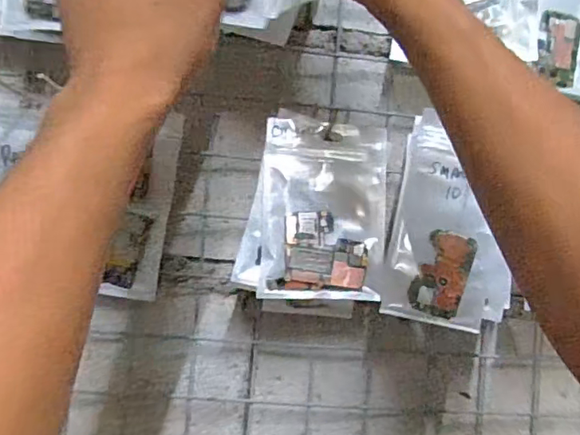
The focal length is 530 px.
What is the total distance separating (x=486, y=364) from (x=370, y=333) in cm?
11.8

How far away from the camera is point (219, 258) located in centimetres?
52.8

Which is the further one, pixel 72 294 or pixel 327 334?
pixel 327 334

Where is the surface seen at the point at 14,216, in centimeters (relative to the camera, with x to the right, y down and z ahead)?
(-10.7, -0.1, 24.0)

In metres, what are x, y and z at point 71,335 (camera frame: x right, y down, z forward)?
(-0.084, 0.047, 0.238)

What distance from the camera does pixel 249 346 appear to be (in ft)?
1.728

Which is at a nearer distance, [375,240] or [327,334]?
[375,240]

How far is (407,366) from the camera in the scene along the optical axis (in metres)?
0.507

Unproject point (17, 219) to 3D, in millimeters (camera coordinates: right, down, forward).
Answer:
(-105, 0, 240)

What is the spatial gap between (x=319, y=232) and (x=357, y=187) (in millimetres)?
52

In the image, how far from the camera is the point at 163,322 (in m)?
0.528

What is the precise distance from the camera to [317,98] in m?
0.507

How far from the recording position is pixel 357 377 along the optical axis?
1.688 feet

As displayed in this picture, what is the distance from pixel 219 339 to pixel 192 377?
0.137 feet

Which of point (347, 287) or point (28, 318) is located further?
point (347, 287)

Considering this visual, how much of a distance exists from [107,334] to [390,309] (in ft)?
0.866

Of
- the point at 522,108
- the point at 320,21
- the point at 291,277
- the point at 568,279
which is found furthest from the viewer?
the point at 320,21

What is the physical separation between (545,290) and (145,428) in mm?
425

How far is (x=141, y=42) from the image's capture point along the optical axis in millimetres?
282

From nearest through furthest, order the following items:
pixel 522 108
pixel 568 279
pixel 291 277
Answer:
1. pixel 568 279
2. pixel 522 108
3. pixel 291 277

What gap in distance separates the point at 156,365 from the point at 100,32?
33.6cm

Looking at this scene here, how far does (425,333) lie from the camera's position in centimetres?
50.6

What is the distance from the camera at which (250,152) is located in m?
0.522
